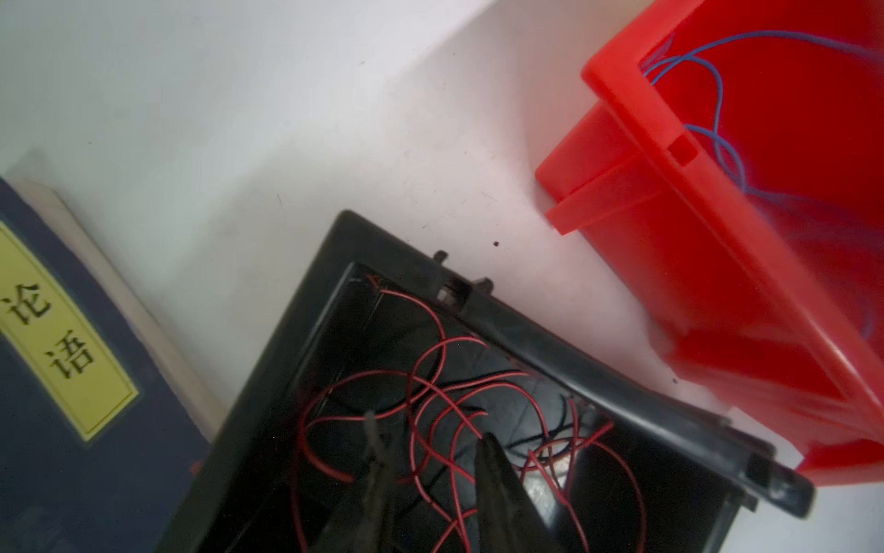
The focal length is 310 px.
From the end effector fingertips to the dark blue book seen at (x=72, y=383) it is 16.1 cm.
